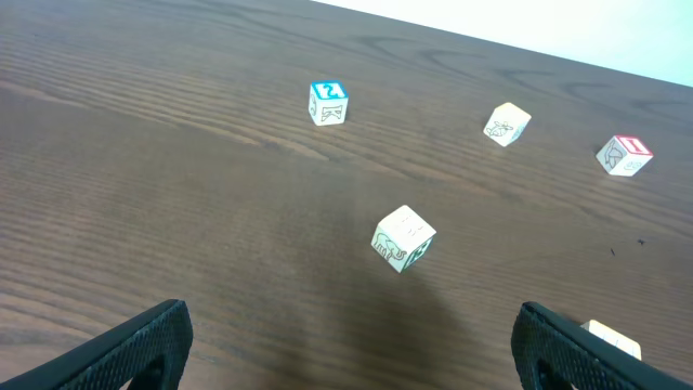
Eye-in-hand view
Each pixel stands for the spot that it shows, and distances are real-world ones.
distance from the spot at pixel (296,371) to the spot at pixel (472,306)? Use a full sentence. Between the spot at pixel (296,371) and the spot at pixel (472,306), the distance is 12.6 cm.
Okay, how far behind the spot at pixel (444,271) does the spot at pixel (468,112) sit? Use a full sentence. The camera's distance to the spot at pixel (468,112) is greater than its distance to the spot at pixel (444,271) by 14.5 cm.
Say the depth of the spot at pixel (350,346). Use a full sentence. The range from the camera to the spot at pixel (350,346) is 21.2 cm.
